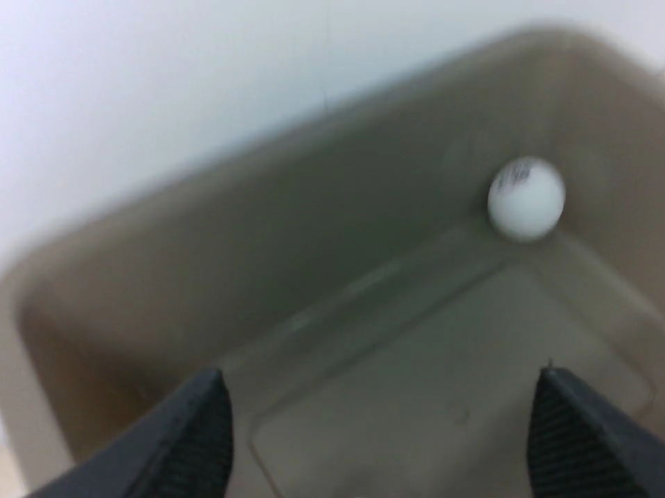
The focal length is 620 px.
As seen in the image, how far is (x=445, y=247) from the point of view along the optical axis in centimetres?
34.8

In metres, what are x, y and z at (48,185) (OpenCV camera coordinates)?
(-0.096, -0.022, 0.219)

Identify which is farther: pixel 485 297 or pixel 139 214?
pixel 485 297

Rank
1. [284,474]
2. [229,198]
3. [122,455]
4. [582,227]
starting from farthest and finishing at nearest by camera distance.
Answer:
1. [582,227]
2. [284,474]
3. [229,198]
4. [122,455]

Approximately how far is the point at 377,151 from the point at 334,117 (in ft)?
0.090

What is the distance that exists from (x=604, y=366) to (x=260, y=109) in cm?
21.1

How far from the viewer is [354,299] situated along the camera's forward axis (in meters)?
0.328

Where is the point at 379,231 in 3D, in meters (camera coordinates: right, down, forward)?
(0.023, -0.009, 0.309)

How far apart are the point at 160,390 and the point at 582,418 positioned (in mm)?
225

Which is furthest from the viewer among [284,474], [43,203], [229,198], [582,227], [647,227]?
[582,227]

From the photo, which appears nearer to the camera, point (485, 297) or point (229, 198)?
point (229, 198)

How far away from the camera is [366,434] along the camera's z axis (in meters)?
0.291

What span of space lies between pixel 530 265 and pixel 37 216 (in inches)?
9.85

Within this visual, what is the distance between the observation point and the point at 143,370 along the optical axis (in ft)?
0.885

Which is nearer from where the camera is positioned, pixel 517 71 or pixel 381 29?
pixel 381 29

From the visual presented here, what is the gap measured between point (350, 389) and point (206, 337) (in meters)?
0.075

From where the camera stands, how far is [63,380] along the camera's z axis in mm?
215

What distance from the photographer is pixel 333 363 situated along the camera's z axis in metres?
0.315

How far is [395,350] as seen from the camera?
319 mm

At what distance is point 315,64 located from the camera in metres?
0.249

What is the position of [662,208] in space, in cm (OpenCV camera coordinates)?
(16.6, -2.0, 30.7)

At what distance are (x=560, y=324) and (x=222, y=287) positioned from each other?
7.04 inches

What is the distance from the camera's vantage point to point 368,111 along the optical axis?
0.264m
